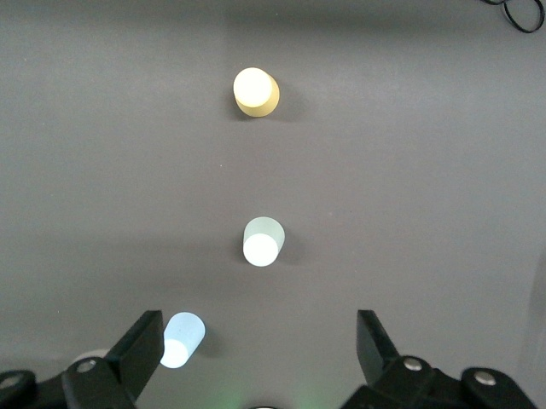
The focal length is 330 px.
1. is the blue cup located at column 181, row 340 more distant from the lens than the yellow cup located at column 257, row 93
yes
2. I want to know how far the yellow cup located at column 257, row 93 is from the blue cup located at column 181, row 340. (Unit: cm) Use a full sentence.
The 3D distance between the yellow cup located at column 257, row 93 and the blue cup located at column 181, row 340 comes to 43.7 cm.
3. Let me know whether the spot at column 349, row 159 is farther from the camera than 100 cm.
no
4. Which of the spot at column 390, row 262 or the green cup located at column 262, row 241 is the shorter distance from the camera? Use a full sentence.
For the spot at column 390, row 262 versus the green cup located at column 262, row 241, closer to the camera is the green cup located at column 262, row 241.
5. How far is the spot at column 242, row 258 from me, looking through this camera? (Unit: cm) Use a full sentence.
From where the picture was taken, the spot at column 242, row 258 is about 62.8 cm away.
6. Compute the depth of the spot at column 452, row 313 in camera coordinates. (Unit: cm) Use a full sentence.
The spot at column 452, row 313 appears at a camera distance of 63.4 cm.
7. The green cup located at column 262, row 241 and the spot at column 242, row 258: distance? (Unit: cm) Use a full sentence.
From the green cup located at column 262, row 241 to the spot at column 242, row 258 it is 11.6 cm.
